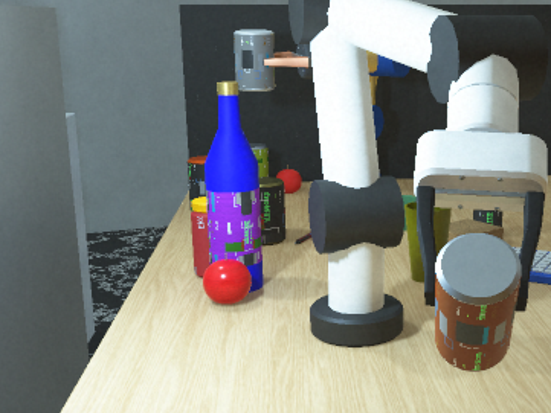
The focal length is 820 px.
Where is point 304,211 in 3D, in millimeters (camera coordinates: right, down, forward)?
(61, 9, 1705)

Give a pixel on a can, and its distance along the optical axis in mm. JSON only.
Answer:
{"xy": [475, 300], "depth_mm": 598}

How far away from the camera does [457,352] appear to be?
670 millimetres

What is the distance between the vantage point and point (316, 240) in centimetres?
101.2

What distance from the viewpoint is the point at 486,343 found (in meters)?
0.647

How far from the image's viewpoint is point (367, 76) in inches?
39.79

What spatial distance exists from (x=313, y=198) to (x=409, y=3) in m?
0.262

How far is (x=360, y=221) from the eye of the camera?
965 millimetres

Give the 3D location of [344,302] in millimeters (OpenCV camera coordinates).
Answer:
(84, 118, 1005)

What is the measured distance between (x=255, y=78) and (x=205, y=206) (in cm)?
39.2

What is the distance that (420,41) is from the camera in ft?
2.829

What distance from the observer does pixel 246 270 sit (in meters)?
1.157

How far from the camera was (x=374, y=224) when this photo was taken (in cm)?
97.0

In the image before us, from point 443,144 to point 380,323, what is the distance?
0.322m

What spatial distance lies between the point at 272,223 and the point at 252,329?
402 mm

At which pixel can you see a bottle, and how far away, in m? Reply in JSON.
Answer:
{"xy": [234, 191], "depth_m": 1.174}
